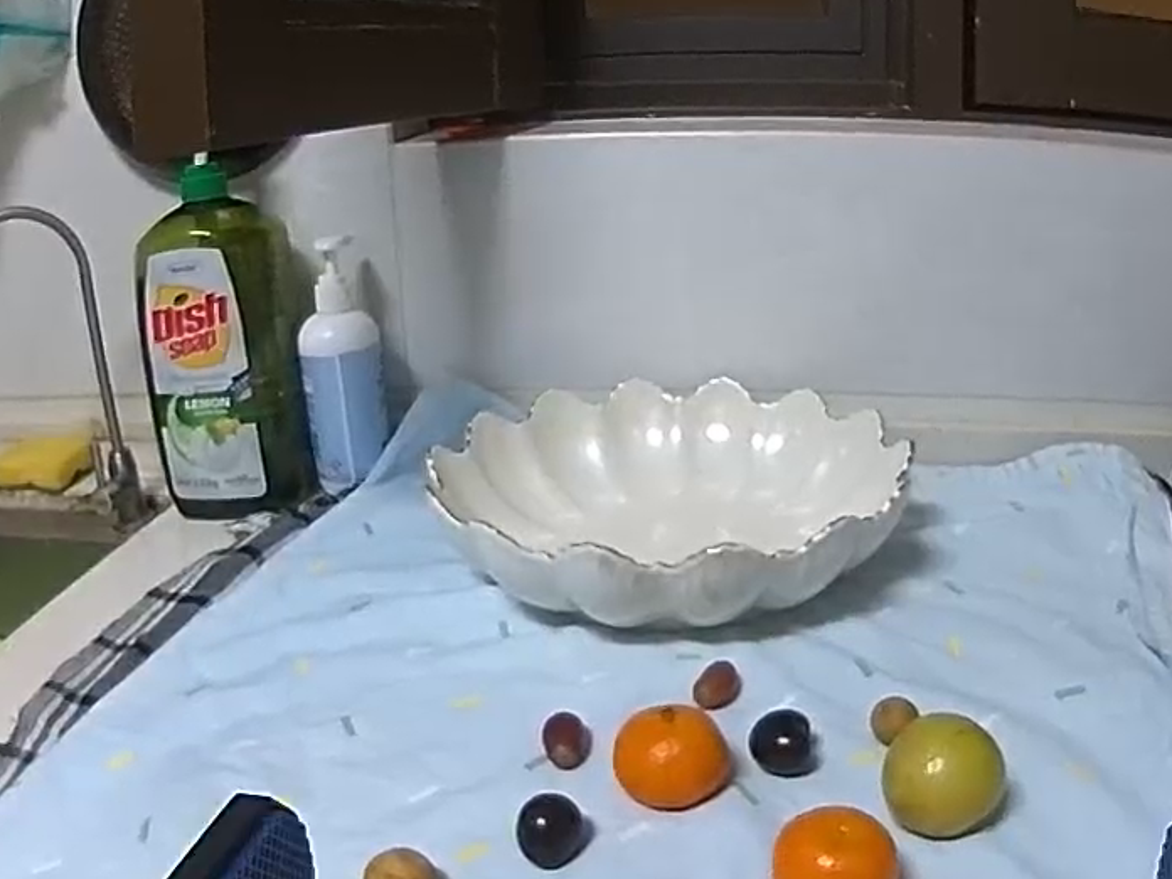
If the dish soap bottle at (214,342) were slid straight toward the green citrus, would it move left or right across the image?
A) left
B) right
B
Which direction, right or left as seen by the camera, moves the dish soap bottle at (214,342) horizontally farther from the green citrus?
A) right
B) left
B
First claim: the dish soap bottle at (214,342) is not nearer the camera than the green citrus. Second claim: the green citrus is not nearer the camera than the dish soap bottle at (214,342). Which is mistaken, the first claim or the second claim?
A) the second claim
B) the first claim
A
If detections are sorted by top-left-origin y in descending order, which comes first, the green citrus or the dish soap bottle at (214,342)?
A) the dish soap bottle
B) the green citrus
B
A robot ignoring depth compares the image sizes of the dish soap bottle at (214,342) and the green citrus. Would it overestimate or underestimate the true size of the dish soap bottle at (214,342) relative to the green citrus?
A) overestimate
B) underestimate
B
